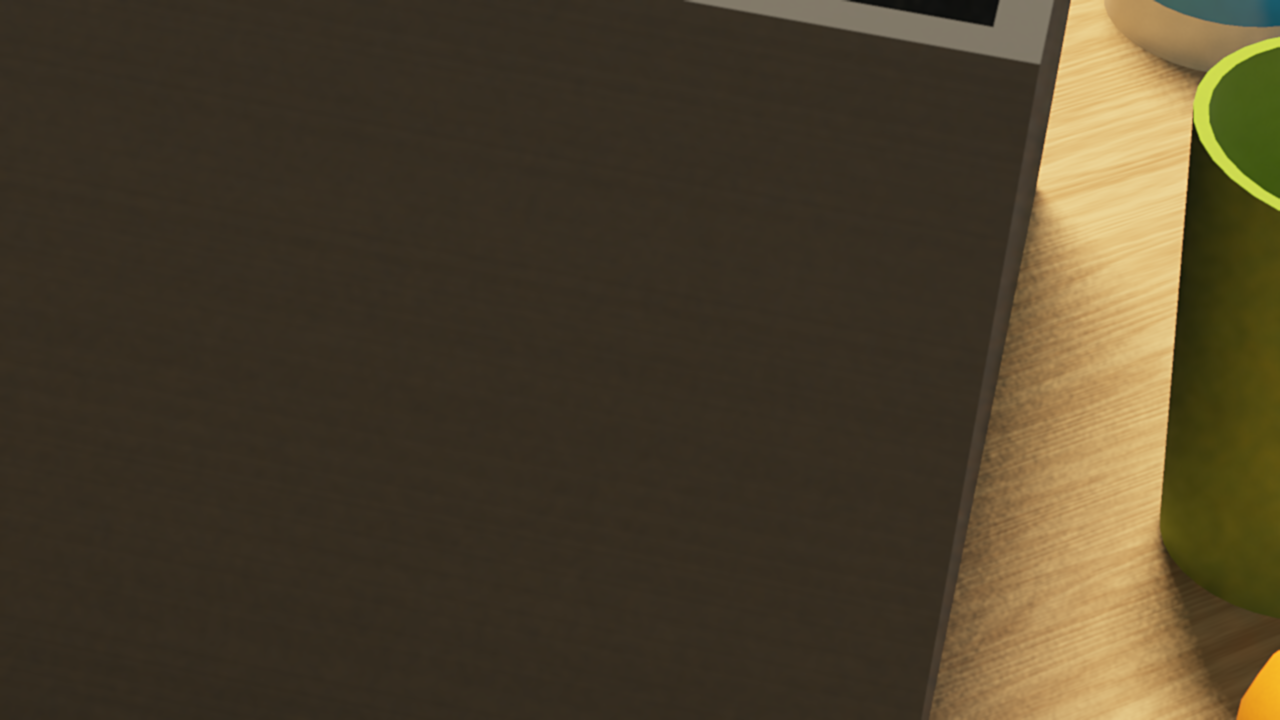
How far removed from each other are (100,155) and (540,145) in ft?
0.233

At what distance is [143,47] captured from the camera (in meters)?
0.539

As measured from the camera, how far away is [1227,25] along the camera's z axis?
91.8cm

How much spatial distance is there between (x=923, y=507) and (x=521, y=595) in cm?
7.2

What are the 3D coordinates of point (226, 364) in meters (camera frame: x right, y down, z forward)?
(-0.066, 0.001, 0.572)

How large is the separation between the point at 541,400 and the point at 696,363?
0.027 metres

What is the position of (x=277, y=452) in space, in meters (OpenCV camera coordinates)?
(-0.059, 0.015, 0.581)

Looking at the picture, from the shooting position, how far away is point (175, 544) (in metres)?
0.597

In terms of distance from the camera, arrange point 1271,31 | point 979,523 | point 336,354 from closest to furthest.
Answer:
point 336,354 < point 979,523 < point 1271,31

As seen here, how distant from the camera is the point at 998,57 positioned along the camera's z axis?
510 millimetres

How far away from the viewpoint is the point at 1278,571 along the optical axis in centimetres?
74.7

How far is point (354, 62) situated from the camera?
53.3 centimetres

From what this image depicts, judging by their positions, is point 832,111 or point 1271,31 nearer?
point 832,111

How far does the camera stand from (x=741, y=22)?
515mm

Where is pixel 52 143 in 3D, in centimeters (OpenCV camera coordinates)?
(-9.1, -3.4, 55.3)

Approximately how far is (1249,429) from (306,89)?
26.3cm

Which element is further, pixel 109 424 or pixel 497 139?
pixel 109 424

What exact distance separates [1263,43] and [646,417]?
23.0cm

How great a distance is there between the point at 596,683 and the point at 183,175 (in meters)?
0.114

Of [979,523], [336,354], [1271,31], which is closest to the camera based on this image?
[336,354]

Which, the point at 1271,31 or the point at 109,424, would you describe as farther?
the point at 1271,31

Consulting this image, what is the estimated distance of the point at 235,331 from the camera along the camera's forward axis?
56.8 centimetres

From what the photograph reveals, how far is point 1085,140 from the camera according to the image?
2.943 feet
